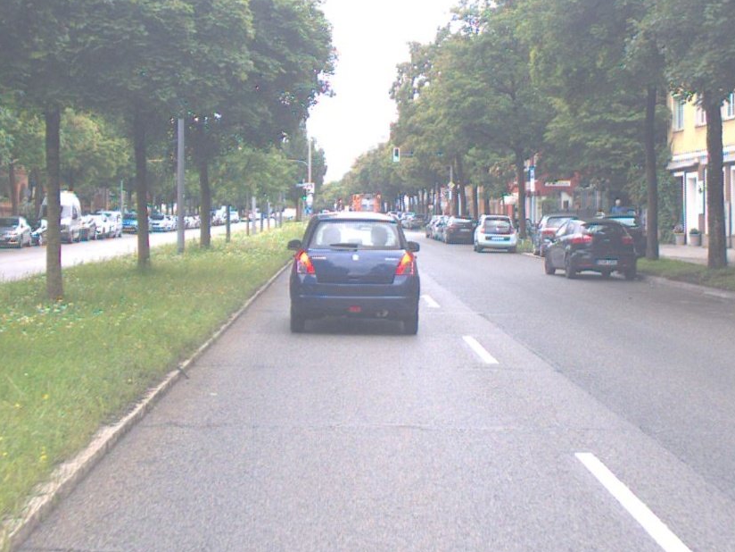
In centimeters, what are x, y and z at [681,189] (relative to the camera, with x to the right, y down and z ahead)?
(1307, -343, 5977)

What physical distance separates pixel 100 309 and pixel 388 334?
358cm

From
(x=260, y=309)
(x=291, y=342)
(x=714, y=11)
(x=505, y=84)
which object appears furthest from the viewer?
(x=505, y=84)

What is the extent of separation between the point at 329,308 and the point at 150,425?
742 centimetres

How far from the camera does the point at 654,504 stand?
25.3 feet

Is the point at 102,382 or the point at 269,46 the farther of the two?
the point at 269,46

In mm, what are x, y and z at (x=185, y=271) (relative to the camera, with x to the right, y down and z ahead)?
(-3612, -85, 28651)

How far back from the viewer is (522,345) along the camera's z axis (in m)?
16.7

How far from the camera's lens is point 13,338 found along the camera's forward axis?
575 inches

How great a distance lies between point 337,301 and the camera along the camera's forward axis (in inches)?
690

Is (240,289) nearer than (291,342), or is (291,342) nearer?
(291,342)

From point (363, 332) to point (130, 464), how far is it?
31.4 feet

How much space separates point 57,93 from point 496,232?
4231cm

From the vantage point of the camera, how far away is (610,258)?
35.5 m

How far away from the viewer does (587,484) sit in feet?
27.5

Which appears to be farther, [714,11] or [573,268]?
[573,268]

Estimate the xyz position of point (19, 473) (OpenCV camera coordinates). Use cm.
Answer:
(-178, 96, 743)

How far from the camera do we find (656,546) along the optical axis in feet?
22.6

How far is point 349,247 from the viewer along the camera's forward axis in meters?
17.7

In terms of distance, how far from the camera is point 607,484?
27.7ft

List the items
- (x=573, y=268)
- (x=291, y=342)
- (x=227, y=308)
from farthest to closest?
(x=573, y=268), (x=227, y=308), (x=291, y=342)

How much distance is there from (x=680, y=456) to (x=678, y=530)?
2147 mm

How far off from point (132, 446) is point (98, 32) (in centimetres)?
988
